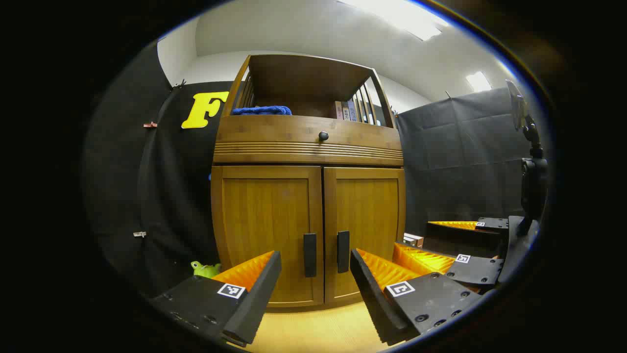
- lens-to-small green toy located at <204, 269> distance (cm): 37
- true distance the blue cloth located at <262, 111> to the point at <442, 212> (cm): 129
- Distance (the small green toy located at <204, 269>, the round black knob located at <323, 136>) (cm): 64
